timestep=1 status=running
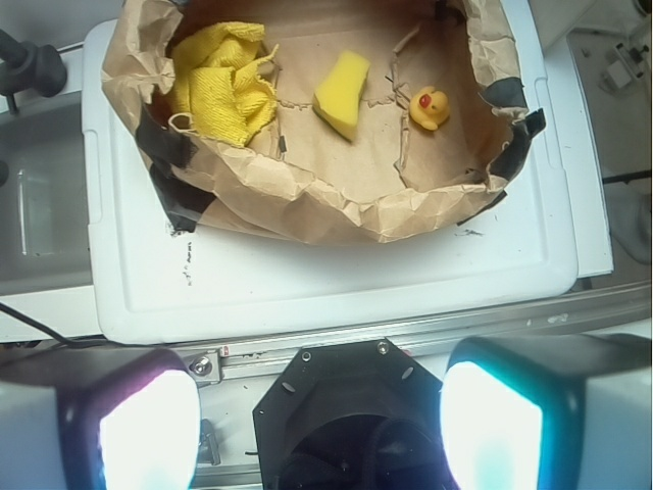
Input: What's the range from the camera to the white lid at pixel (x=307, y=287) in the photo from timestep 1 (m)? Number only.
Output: 0.275
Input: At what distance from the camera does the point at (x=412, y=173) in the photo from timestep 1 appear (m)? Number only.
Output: 0.279
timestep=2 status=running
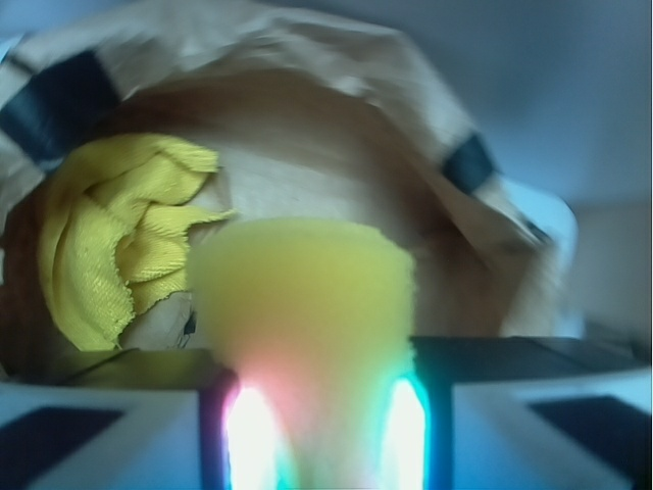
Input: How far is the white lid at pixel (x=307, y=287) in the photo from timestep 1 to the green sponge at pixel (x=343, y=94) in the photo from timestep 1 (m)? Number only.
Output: 0.157
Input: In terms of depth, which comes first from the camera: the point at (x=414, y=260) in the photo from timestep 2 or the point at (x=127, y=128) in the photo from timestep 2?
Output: point at (x=127, y=128) in the photo from timestep 2
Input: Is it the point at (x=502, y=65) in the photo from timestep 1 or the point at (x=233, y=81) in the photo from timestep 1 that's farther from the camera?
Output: point at (x=233, y=81) in the photo from timestep 1
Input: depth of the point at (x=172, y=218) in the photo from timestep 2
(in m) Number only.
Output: 0.172
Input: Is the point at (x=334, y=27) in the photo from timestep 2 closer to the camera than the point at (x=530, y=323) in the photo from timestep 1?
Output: yep
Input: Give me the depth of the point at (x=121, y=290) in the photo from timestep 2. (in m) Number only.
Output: 0.157
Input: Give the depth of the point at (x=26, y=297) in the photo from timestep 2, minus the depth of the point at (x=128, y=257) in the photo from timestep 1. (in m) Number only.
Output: -0.117
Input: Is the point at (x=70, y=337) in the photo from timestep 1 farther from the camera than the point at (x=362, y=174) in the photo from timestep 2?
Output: yep
